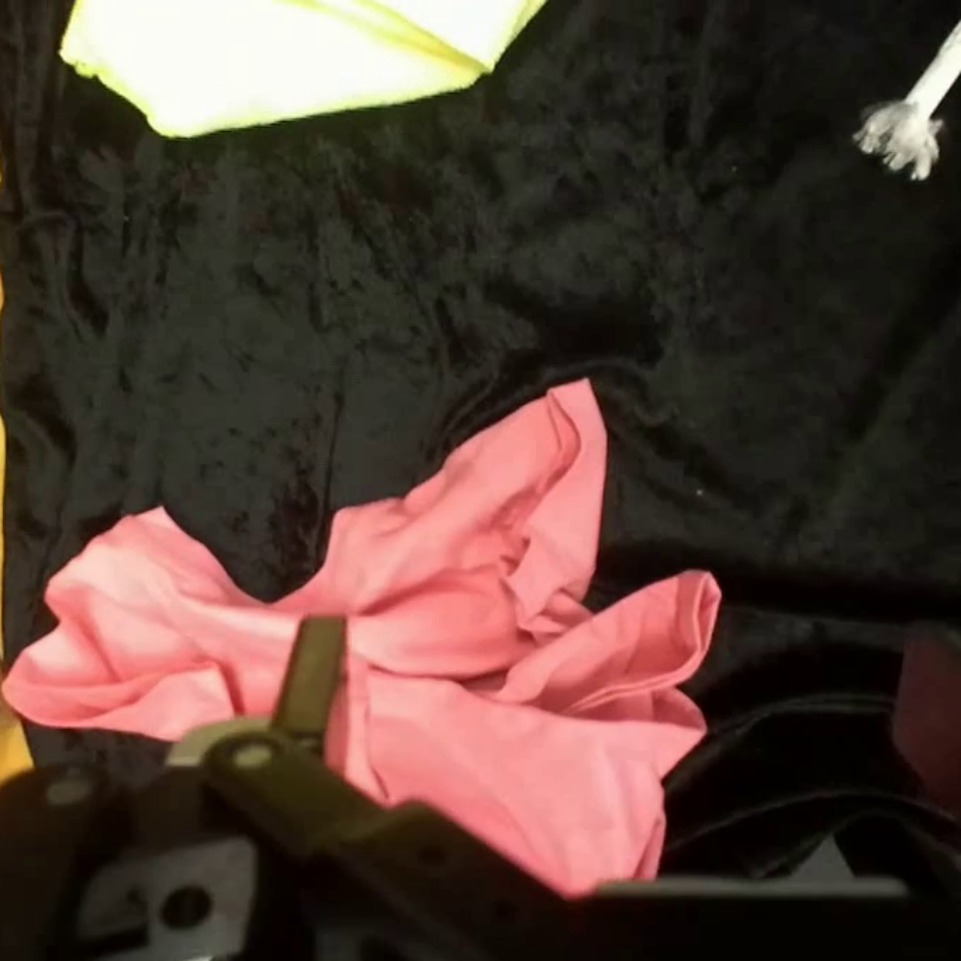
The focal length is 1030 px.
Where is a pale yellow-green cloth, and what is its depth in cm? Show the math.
Location: (225, 65)
Edges: (75, 68), (493, 68)
Span in pixels = 493 − 75 = 418 px
Real span ≈ 18.0 cm
Depth = focal length × real span ÷ span in pixels = 1030 × 18.0 ÷ 418 = 44.4 cm
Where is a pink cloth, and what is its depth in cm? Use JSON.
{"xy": [519, 722], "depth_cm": 41.6}
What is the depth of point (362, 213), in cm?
44.5
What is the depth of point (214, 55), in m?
0.420
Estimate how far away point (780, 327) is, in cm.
43.3
